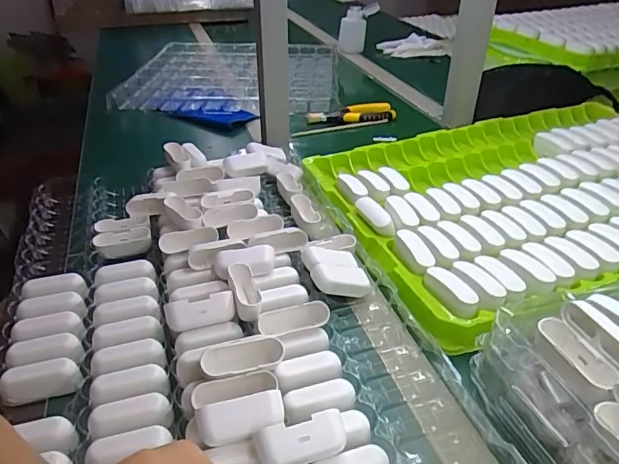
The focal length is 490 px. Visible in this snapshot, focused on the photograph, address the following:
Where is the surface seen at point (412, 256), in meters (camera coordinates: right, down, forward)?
(0.111, 0.026, 0.535)

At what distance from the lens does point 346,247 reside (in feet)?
1.83

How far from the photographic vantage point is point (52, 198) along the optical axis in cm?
66.1

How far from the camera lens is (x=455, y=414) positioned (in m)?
0.41

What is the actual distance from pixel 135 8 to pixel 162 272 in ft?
5.09

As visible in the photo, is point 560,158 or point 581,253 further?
point 560,158

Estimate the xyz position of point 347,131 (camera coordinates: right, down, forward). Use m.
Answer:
(0.071, -0.189, 0.919)

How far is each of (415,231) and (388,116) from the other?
0.41 metres

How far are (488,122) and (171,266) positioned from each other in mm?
580

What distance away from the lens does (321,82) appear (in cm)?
105.1

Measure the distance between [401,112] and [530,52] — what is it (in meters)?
0.35

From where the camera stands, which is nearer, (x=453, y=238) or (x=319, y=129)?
(x=453, y=238)

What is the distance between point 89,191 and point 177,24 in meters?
1.24

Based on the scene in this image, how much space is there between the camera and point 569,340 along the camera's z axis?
0.38 meters

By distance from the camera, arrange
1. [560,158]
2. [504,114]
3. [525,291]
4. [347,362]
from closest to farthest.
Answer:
[347,362] < [525,291] < [560,158] < [504,114]

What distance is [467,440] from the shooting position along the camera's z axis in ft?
1.27

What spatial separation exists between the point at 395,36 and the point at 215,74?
0.54 m

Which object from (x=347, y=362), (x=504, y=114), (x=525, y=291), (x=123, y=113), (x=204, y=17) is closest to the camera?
(x=347, y=362)

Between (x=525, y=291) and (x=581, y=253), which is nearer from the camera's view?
(x=525, y=291)

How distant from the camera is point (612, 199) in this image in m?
0.62

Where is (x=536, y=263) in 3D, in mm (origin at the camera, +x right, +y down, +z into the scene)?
(239, 33, 530)

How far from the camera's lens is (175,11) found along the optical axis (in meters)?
1.64

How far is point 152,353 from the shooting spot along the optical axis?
1.408 feet
